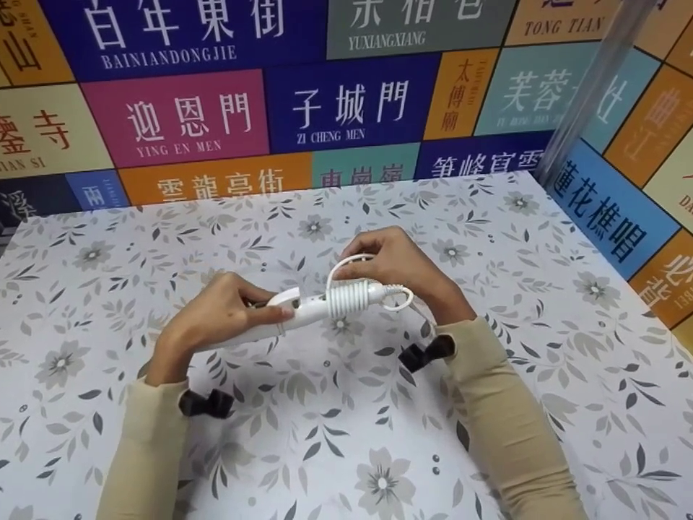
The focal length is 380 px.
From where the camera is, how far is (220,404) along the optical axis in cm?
39.8

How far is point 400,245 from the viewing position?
0.460m

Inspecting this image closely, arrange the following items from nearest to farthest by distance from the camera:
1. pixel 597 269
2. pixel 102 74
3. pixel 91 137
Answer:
pixel 102 74
pixel 91 137
pixel 597 269

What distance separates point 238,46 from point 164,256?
1.259ft

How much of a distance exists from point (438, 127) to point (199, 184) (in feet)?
1.649

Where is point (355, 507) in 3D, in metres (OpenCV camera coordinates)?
(0.009, 0.280, 0.433)

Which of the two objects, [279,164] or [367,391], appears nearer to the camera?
[367,391]

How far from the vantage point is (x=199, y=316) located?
373 millimetres

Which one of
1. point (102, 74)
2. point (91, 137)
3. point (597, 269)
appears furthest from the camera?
point (597, 269)

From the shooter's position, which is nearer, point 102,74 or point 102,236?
point 102,74

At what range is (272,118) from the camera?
710mm

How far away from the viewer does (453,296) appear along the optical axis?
443mm

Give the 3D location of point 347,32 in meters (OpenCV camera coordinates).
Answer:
(-0.001, -0.369, 0.631)

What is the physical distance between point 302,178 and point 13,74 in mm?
530

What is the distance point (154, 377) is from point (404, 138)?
2.147 ft

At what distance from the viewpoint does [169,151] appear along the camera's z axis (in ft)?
2.325

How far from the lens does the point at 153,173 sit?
2.407ft

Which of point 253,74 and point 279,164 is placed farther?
point 279,164

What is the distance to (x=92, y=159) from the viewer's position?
68.2 cm

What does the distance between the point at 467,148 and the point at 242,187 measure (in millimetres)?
487

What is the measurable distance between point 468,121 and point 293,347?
1.887ft

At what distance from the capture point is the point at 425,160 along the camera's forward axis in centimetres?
85.6

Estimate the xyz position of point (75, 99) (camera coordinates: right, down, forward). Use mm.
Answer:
(-466, -278, 602)
